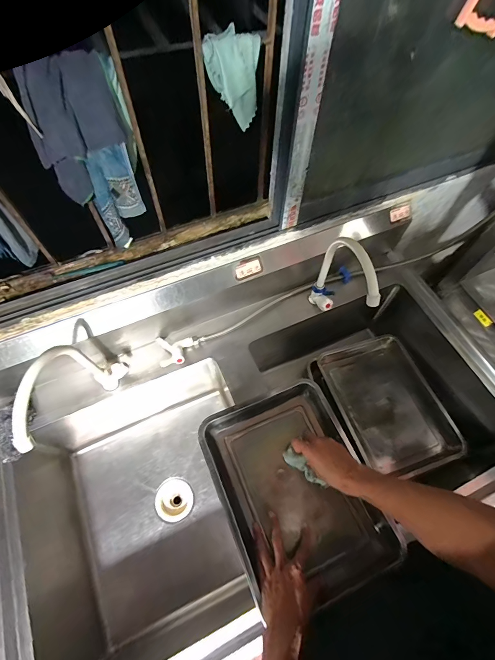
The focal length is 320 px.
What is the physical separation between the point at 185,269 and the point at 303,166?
330 millimetres

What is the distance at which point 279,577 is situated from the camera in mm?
554

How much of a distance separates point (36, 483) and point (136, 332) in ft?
1.398

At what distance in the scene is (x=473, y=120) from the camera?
81.8 cm

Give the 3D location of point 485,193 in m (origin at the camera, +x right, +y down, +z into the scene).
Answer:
(0.760, -0.436, 1.021)

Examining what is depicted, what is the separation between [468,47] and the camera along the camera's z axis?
0.666 meters

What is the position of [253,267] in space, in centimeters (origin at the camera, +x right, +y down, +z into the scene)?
(1.6, -15.2, 77.7)

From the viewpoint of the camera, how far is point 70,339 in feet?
2.271

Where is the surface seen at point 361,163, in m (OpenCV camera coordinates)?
(0.274, -0.401, 0.768)

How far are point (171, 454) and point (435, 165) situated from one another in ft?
3.850

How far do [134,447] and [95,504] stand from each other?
0.179 m

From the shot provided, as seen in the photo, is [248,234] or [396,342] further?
[396,342]

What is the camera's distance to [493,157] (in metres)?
0.922

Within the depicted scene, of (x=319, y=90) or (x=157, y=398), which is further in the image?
(x=157, y=398)

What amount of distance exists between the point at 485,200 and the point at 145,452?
53.97 inches

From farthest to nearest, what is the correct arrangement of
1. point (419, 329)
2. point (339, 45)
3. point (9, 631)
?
point (419, 329) → point (9, 631) → point (339, 45)

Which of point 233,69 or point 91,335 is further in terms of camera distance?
point 91,335

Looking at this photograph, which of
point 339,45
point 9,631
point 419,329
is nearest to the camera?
point 339,45

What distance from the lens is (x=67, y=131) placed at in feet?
1.637

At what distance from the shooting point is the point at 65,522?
80.8 centimetres

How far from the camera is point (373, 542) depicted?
0.622m

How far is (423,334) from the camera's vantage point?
0.971 meters

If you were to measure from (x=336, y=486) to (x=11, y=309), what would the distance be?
0.744 metres
